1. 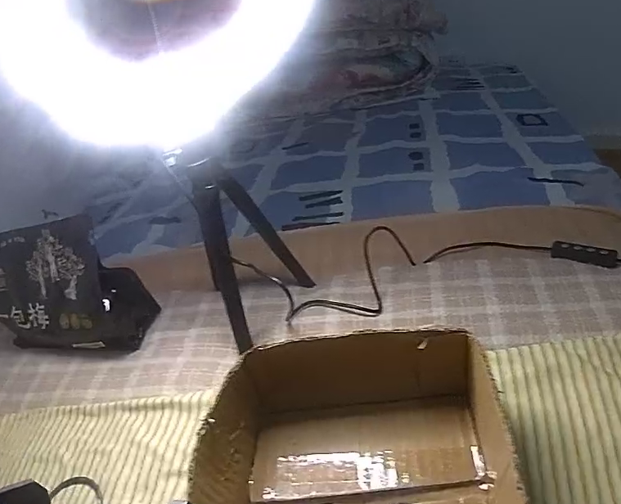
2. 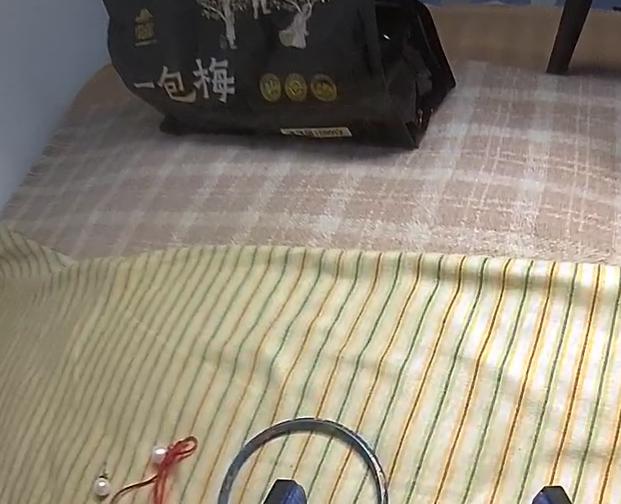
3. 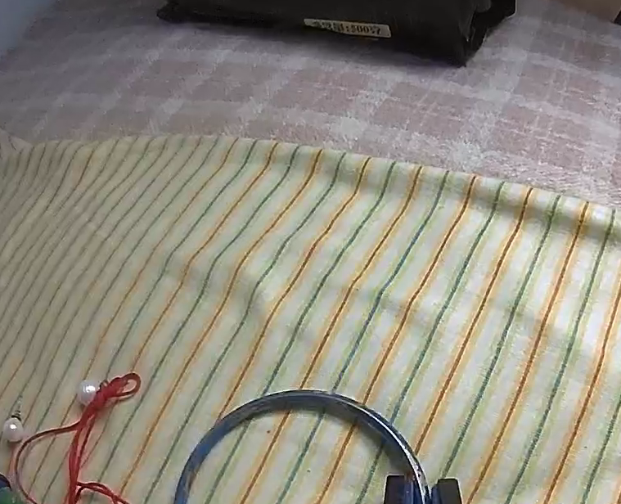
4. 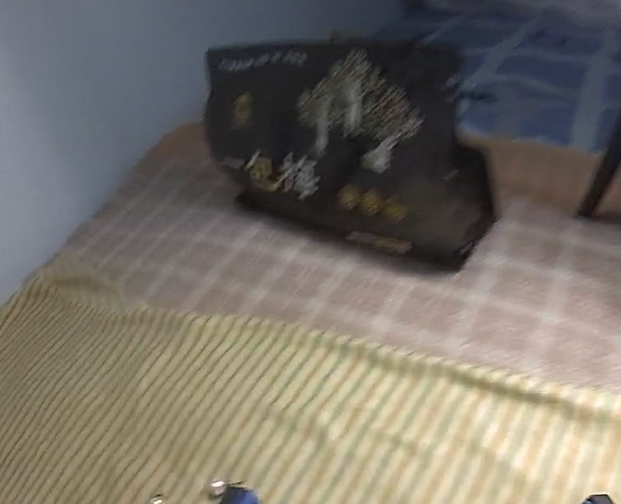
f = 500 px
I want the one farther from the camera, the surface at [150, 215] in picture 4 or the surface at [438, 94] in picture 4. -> surface at [150, 215] in picture 4
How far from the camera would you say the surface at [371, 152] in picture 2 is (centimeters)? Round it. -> 28
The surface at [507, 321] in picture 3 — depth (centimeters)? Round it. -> 13
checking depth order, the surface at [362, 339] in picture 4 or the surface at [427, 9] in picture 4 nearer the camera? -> surface at [362, 339] in picture 4
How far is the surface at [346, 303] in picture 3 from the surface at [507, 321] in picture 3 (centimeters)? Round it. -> 5
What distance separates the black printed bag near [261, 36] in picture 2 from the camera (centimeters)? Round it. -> 27
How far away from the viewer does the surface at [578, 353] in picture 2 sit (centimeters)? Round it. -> 16
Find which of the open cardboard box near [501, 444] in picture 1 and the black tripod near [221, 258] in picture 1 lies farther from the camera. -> black tripod
